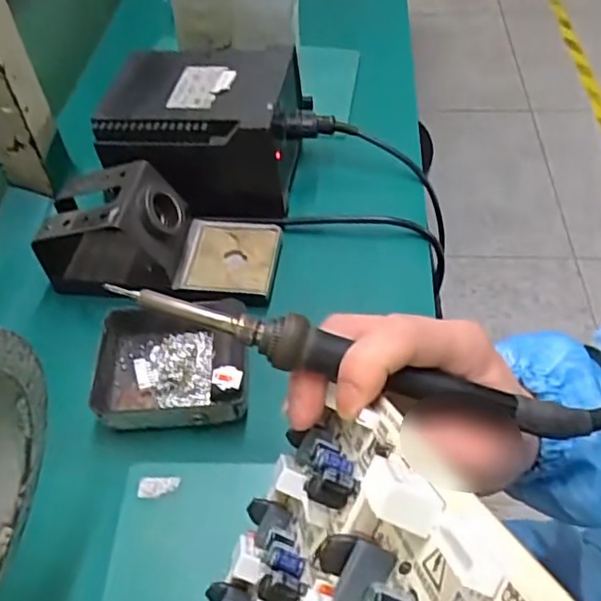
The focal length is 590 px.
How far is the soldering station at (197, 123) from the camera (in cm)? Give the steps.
Opposite edges: (94, 140), (302, 142)
Real size ≈ 16.9 cm
Apparent size = √((302 − 94)² + (142 − 140)²) = 208 px
Distance = focal length × real size / apparent size = 590 × 16.9 / 208 = 47.9 cm
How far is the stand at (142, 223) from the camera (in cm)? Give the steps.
Opposite edges: (36, 232), (280, 246)
Real size ≈ 17.5 cm
Apparent size = √((280 − 36)² + (246 − 232)²) = 244 px
Distance = focal length × real size / apparent size = 590 × 17.5 / 244 = 42.3 cm
